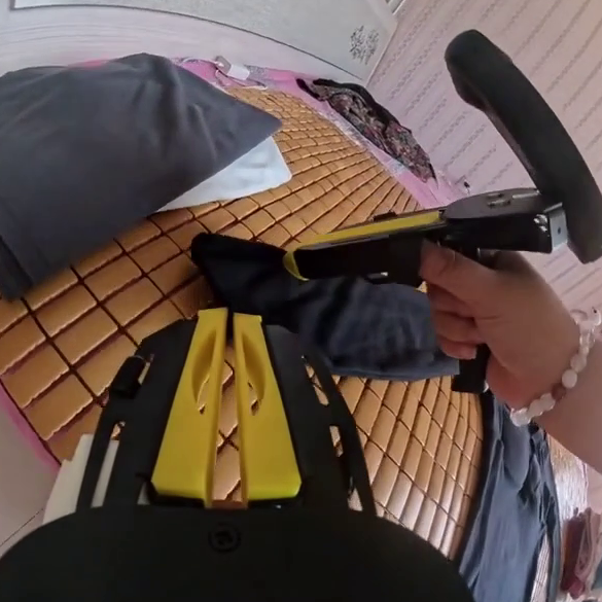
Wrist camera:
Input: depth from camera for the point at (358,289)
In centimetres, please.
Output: 31.7
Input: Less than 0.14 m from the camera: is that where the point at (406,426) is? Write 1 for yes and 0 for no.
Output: 0
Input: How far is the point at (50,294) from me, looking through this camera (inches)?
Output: 5.8
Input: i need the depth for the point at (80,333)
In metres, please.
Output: 0.149
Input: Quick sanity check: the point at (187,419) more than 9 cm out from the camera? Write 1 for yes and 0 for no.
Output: 0
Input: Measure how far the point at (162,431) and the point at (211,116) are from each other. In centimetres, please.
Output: 32.2
